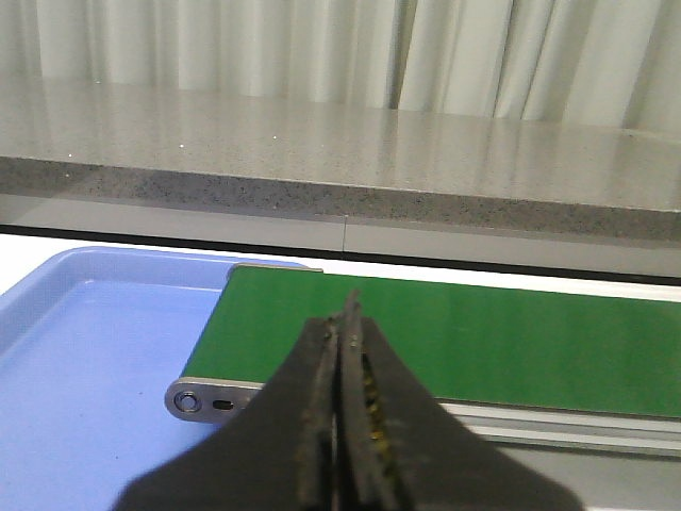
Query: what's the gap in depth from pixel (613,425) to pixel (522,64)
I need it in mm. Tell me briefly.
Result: Relative to pixel (613,425), pixel (522,64) is further back by 807 mm.
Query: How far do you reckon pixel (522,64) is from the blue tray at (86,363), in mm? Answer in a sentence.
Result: Going straight from pixel (522,64) to the blue tray at (86,363) covers 1021 mm.
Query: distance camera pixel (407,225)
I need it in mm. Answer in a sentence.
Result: Seen from the camera, pixel (407,225) lies at a depth of 620 mm.
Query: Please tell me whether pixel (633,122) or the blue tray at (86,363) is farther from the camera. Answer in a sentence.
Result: When pixel (633,122) and the blue tray at (86,363) are compared by camera distance, the farther is pixel (633,122).
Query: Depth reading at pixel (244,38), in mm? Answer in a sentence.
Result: Seen from the camera, pixel (244,38) lies at a depth of 1068 mm.
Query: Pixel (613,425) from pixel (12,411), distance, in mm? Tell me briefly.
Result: The distance separating pixel (613,425) and pixel (12,411) is roughly 385 mm.
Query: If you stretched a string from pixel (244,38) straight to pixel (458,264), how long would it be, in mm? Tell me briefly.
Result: Going straight from pixel (244,38) to pixel (458,264) covers 696 mm.
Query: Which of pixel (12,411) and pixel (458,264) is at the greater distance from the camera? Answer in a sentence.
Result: Seen from the camera, of pixel (12,411) and pixel (458,264) the further one is pixel (458,264).
